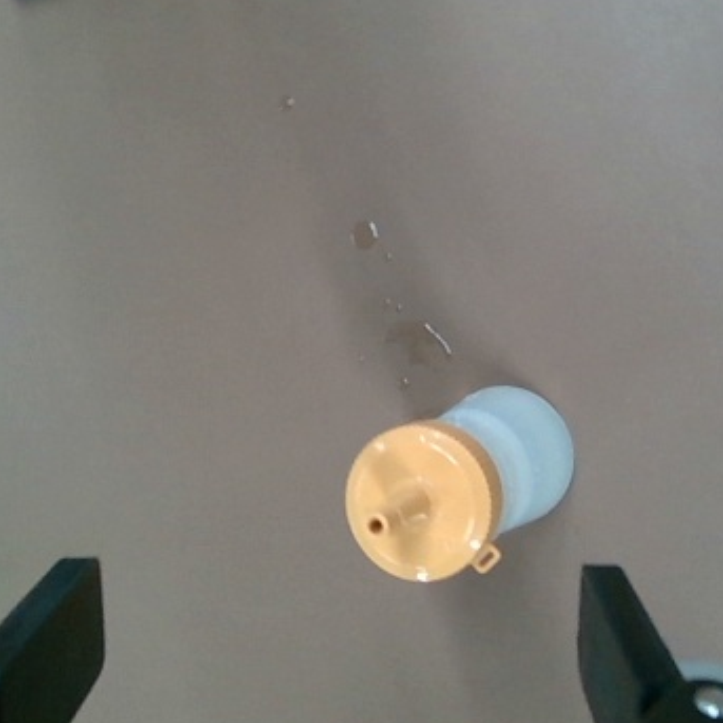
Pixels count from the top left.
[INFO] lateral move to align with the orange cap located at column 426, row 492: 20 mm right
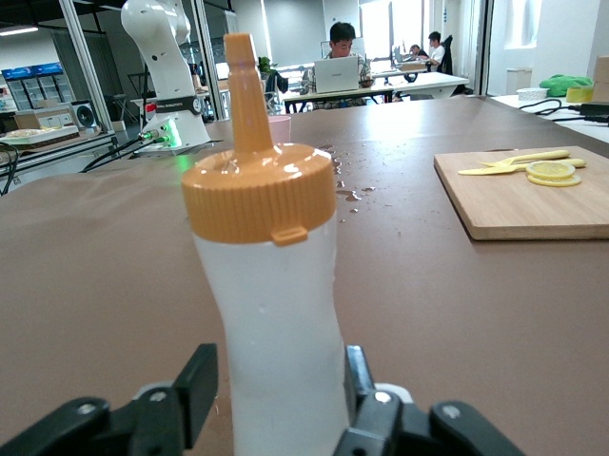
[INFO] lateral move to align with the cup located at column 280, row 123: 25 mm left
